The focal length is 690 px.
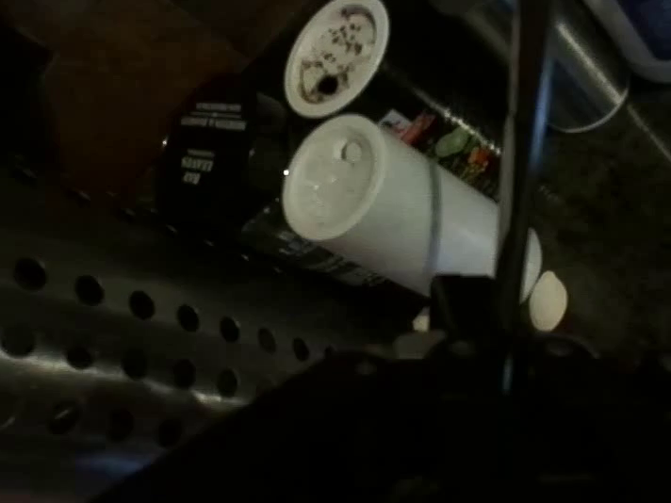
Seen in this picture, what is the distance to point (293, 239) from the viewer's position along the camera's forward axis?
0.220 metres

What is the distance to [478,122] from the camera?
8.97 inches

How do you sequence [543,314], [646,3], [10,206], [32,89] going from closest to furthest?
[10,206] → [646,3] → [32,89] → [543,314]

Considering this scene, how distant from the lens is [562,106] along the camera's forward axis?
23.8 cm

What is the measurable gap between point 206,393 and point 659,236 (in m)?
0.148

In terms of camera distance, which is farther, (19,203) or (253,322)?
(253,322)

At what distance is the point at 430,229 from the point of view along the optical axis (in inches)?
7.84

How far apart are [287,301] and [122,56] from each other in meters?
0.093

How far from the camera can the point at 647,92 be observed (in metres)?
0.236

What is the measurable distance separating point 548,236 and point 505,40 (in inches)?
2.94

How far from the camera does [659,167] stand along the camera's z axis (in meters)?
0.226

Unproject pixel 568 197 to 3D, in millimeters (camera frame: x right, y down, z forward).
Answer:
(82, -19, 244)

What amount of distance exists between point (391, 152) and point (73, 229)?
85mm

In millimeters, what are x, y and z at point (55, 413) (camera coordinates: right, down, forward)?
(-64, 37, 158)

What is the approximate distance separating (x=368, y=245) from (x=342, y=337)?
0.061 meters

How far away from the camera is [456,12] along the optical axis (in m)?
0.194

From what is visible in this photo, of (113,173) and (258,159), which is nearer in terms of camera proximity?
(258,159)

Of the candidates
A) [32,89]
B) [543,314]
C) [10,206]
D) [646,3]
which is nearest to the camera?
[10,206]

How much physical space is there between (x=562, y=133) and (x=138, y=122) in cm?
15.1

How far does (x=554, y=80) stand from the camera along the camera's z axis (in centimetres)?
22.7

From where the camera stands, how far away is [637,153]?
0.762 feet

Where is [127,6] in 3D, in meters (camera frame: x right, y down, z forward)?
(-0.061, -0.072, 0.201)

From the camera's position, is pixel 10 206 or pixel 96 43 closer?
pixel 10 206
